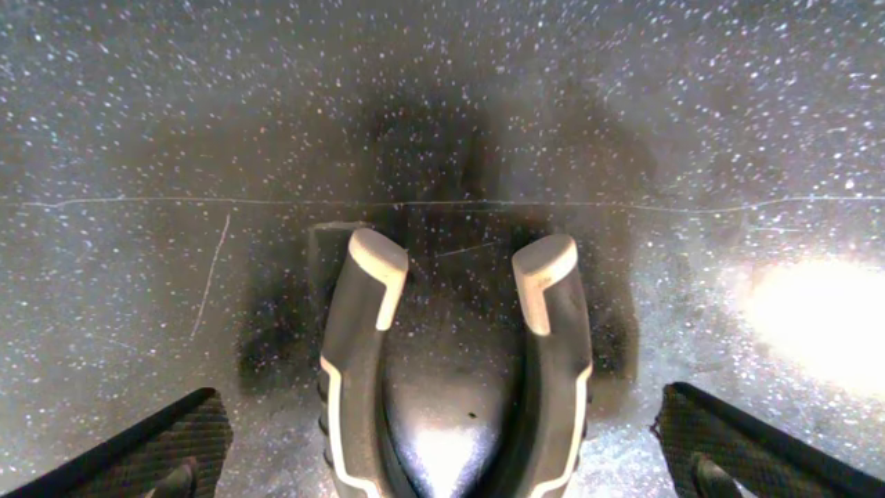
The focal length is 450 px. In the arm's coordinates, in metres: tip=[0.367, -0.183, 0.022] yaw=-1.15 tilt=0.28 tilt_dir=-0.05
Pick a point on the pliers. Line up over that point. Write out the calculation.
Pliers: pixel (559, 363)
Spot straight below the gripper: (431, 391)
Offset right in the picture ≈ 0.024 m
Offset up in the picture ≈ 0.015 m
Picture right, in the arm's axes = (cos(yaw), sin(yaw)) = (cos(-1.15), sin(-1.15)) = (0.408, -0.913)
Picture up, in the arm's axes = (-sin(yaw), cos(yaw)) = (0.913, 0.408)
Move = offset right × picture right + offset up × picture up = 0.024 × (0.408, -0.913) + 0.015 × (0.913, 0.408) = (0.023, -0.016) m
Goal = tip + move = (0.367, -0.183) + (0.023, -0.016) = (0.390, -0.199) m
Length of the move = √(0.023² + (-0.016)²) = 0.028 m
Lined up before the move (within 0.02 m)? 0.028 ≥ 0.02, so no
